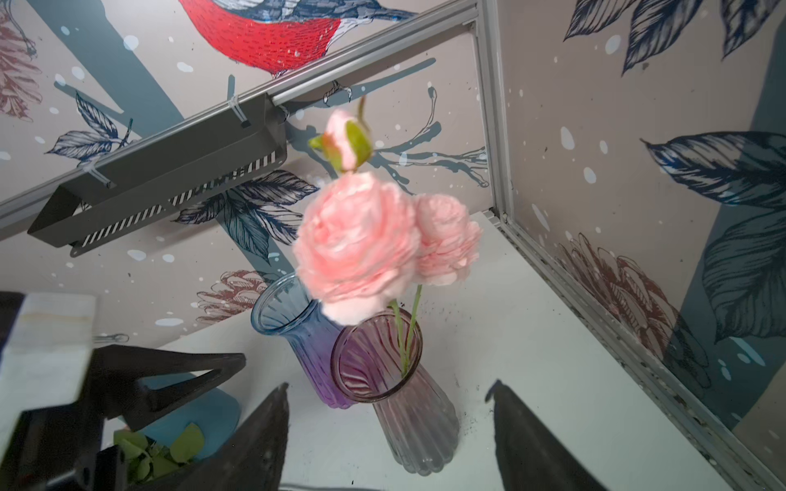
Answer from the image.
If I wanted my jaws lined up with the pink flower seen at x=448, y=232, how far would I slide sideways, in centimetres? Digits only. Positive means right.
+4

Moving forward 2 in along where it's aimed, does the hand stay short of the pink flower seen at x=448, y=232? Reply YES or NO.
YES

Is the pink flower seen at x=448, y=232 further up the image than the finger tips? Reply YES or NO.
YES

